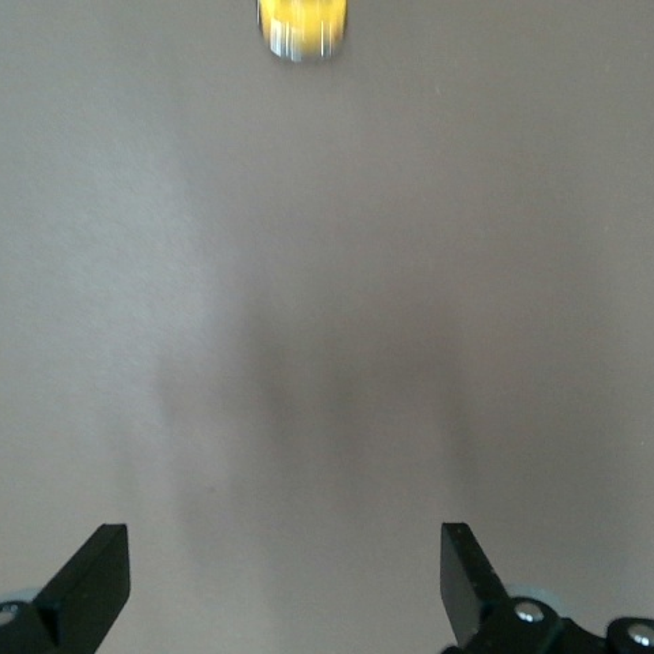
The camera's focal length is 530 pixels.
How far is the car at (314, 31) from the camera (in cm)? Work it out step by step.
True size ≈ 4.1 cm
Opposite edges: (262, 31), (345, 31)
Size in pixels = 345 - 262 = 83 px
Distance from the camera = focal length · true size / size in pixels = 530 · 4.1 / 83 = 26.2 cm
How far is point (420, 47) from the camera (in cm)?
28.9
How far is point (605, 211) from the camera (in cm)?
30.9
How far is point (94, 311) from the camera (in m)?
0.270
